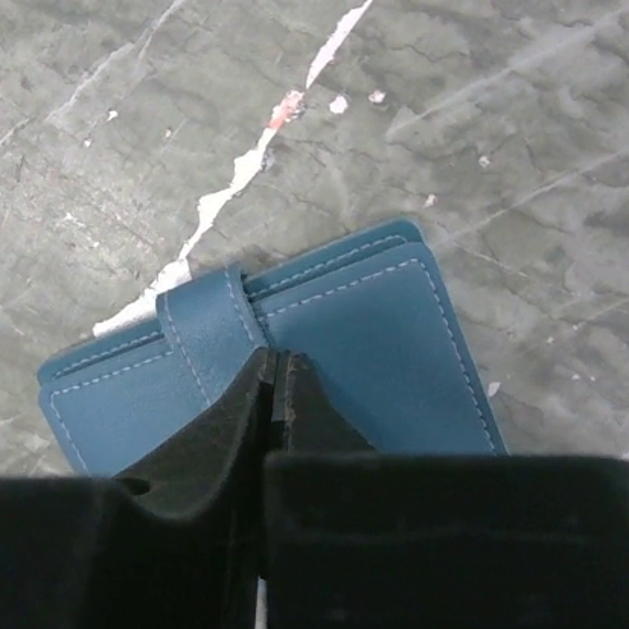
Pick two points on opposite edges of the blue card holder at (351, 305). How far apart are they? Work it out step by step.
True size ~ 10.5 cm
Opposite edges: (49, 358), (460, 336)
Apparent size = sqrt((460 - 49)**2 + (358 - 336)**2) = 412 px
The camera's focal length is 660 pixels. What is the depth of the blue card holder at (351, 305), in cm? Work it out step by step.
Distance from the camera = focal length * true size / apparent size = 660 * 10.5 / 412 = 16.8 cm
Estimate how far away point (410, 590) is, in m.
0.030
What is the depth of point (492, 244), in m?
0.159
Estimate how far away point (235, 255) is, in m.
0.162
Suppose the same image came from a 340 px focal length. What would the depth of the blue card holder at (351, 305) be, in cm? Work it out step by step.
Distance from the camera = focal length * true size / apparent size = 340 * 10.5 / 412 = 8.7 cm
